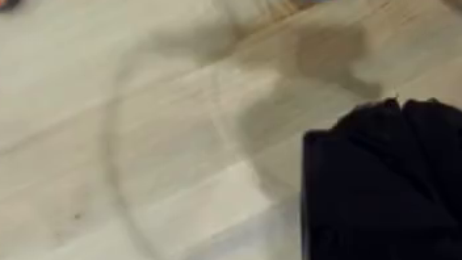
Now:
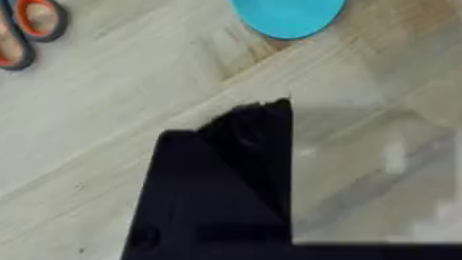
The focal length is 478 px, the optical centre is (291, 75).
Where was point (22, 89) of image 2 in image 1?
[5, 35]
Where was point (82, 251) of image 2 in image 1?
[77, 217]
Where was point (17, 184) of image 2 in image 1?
[3, 142]
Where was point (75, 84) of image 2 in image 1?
[68, 33]
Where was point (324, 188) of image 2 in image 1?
hidden
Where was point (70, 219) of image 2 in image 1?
[64, 183]
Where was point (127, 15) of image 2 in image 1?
out of view
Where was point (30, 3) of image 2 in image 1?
out of view
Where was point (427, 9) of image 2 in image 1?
out of view
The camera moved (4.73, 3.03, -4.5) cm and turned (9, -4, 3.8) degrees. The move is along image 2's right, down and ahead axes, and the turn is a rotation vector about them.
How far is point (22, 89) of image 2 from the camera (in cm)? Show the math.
In image 1: (5, 35)
Lens distortion: small
Corrected for the turn = (5, 35) rotated by (-9, 4, -3.8) degrees = (49, 128)
Shift in y = 128 - 89 = 39 px
Pixels from centre = 128 - 75 = 53 px
Depth = (focal length × move down - pixels from centre × move ahead) / shift = (478 × 3.03 - 53 × (-4.5)) / 39 = (1448.34 - (-238.5)) / 39 = 1686.84 / 39 = 43.3 cm
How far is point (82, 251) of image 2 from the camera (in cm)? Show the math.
In image 1: (77, 217)
Lens distortion: small
Corrected for the turn = (77, 217) rotated by (-9, 4, -3.8) degrees = (116, 312)
Shift in y = 312 - 251 = 61 px
Pixels from centre = 312 - 75 = 237 px
Depth = (focal length × move down - pixels from centre × move ahead) / shift = (478 × 3.03 - 237 × (-4.5)) / 61 = (1448.34 - (-1066.5)) / 61 = 2514.84 / 61 = 41.2 cm
